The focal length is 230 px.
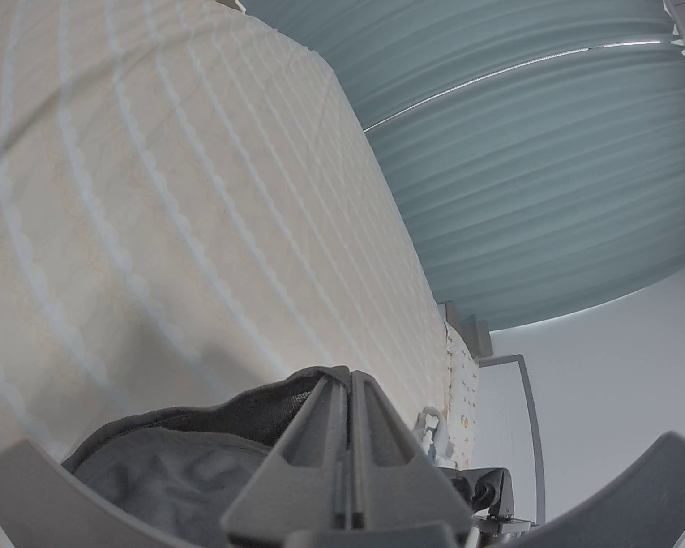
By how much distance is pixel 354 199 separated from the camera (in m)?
0.650

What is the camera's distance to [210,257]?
24.7 centimetres

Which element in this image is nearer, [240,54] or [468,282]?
[240,54]

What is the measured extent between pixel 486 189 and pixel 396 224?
697mm

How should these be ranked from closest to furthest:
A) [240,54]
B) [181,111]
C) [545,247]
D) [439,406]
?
1. [181,111]
2. [240,54]
3. [439,406]
4. [545,247]

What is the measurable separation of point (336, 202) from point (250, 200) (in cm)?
26.2

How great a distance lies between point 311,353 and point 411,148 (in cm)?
127.1

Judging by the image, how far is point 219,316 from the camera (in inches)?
9.56

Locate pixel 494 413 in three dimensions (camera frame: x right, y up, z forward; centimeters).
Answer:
(86.7, -82.7, 108.6)

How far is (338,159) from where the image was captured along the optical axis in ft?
2.050

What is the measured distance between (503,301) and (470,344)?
0.397 m

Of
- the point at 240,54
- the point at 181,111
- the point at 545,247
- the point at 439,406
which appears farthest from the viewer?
the point at 545,247

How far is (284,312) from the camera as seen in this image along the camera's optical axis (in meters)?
0.330

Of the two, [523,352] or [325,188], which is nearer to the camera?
[325,188]

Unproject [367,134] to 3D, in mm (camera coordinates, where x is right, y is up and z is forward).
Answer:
(147, 827, 1234)

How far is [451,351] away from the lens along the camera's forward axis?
47.33 inches

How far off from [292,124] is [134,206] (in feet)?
1.316

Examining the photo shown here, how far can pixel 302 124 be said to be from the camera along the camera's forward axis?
19.42 inches

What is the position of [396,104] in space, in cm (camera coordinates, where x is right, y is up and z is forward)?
(30.4, 94.1, 108.4)

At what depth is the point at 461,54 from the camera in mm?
812

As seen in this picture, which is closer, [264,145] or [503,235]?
[264,145]

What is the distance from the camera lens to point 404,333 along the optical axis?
0.730 metres

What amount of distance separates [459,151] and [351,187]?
2.901ft
